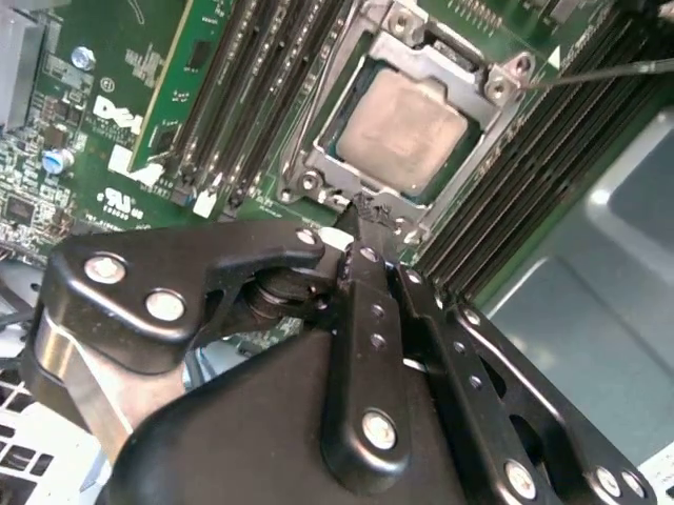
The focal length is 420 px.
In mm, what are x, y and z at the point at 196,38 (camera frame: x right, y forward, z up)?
(-45, 134, 69)

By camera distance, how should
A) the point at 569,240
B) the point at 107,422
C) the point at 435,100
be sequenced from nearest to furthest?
the point at 107,422 → the point at 435,100 → the point at 569,240

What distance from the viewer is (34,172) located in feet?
0.586

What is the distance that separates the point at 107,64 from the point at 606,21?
19.0cm

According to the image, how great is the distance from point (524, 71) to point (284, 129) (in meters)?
0.098

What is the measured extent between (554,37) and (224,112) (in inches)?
5.15

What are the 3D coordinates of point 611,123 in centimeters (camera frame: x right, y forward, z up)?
(11.7, 17.5, 5.4)

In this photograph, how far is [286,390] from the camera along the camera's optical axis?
6.9 cm

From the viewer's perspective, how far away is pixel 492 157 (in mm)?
181

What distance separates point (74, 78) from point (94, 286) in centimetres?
13.7

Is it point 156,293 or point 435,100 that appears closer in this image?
point 156,293

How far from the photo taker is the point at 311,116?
169mm

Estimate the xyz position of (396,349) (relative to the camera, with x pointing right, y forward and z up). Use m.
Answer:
(0.012, 0.083, -0.020)

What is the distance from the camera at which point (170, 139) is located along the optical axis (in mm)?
158

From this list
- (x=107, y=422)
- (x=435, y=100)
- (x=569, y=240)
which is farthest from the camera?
(x=569, y=240)

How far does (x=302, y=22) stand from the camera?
152 millimetres

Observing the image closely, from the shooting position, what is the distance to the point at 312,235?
116mm

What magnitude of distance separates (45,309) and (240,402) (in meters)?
0.035

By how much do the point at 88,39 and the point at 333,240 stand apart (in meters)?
0.121

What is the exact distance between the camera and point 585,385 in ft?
0.503

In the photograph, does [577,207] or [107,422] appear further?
[577,207]

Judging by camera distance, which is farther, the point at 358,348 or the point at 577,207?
the point at 577,207

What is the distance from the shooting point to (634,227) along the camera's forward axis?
6.52 inches
